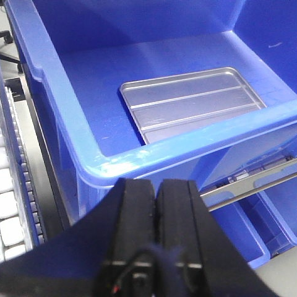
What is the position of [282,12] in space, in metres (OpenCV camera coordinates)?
(0.245, -0.248, 0.553)

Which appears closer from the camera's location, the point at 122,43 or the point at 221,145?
the point at 221,145

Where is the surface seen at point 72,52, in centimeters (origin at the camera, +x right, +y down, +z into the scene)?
(-13.1, -16.7, 52.6)

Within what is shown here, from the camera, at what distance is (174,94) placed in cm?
52.4

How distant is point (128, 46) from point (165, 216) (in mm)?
526

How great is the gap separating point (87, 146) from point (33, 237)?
8.62 inches

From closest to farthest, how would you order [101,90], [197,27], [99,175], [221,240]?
[221,240], [99,175], [101,90], [197,27]

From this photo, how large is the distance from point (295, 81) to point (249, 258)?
0.528 m

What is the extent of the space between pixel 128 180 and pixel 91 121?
348 millimetres

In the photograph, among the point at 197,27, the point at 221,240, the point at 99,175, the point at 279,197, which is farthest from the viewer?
the point at 279,197

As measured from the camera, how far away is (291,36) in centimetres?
55.3

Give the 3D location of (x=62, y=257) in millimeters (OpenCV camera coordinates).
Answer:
(-18, 23, 65)

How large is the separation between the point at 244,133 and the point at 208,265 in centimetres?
19.9

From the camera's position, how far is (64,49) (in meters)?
0.513

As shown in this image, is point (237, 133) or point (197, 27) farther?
point (197, 27)

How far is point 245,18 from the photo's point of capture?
632mm

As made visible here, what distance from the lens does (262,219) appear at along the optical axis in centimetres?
92.5

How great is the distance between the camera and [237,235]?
0.931 meters

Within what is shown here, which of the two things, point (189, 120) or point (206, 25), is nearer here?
point (189, 120)

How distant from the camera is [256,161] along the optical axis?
1.403ft

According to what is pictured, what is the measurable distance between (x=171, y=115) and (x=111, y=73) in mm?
127

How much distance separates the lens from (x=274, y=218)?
0.871 metres

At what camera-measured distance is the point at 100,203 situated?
9.7cm
